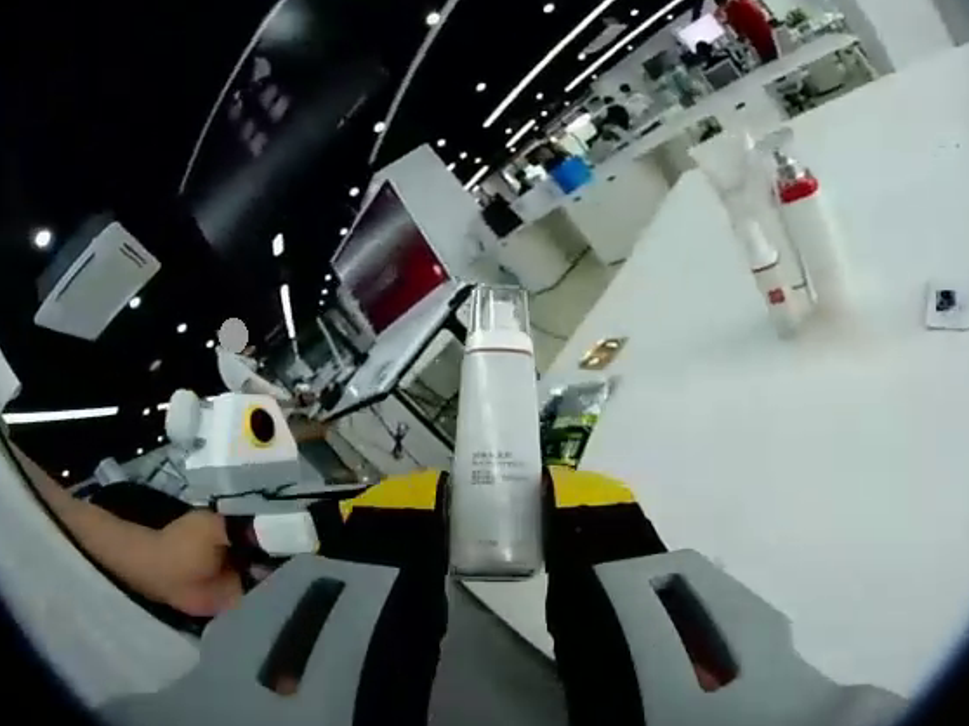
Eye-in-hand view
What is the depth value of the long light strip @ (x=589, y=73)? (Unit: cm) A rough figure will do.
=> 450 cm
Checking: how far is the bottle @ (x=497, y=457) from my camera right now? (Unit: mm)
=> 105 mm
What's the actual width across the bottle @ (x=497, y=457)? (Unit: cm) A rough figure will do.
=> 3 cm
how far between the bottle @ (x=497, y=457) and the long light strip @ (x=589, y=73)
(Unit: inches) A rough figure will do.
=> 230 in
